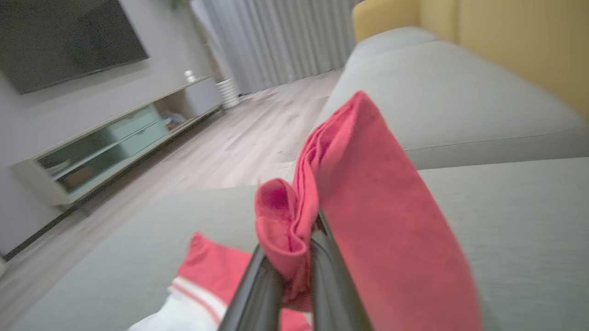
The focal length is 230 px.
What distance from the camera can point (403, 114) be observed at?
520 mm

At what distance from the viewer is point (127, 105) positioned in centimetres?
220.6

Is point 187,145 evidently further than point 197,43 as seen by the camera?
No

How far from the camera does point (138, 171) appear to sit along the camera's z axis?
2.104 meters

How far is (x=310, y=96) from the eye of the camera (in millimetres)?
2472

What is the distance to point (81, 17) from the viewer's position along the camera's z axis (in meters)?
1.855

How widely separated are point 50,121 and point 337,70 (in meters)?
3.043

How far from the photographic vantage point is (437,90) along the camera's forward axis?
0.565 m

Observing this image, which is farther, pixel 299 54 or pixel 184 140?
pixel 299 54

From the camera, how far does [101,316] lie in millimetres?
254

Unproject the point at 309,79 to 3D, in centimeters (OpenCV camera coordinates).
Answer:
(21.2, -122.3, 336.0)

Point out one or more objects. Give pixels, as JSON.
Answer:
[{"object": "red cloth", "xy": [368, 221]}]

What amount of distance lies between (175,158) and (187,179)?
0.660m

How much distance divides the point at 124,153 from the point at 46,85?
67.2 cm

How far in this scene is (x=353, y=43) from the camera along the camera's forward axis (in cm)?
320.0

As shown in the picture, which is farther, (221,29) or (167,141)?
(221,29)

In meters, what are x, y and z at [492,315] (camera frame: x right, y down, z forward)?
(0.135, 0.102, 0.140)

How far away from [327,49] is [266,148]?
2.392 m
